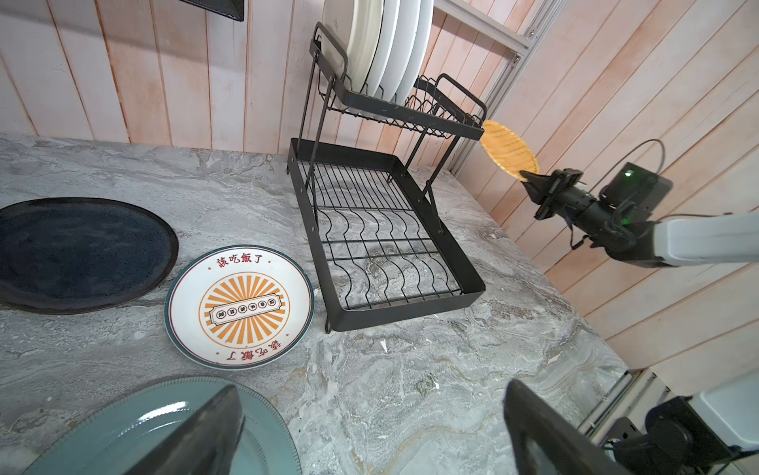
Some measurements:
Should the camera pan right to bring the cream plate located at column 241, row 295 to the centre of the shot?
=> no
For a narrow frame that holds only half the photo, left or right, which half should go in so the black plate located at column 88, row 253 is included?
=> left
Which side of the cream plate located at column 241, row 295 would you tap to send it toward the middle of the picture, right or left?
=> left
